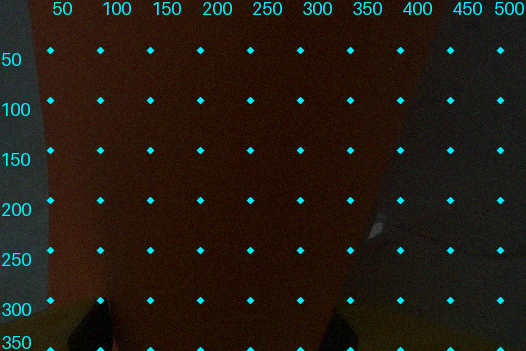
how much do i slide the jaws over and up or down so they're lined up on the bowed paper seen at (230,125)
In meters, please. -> 0.003 to the right and 0.046 up
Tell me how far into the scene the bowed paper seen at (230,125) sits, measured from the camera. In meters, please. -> 0.077
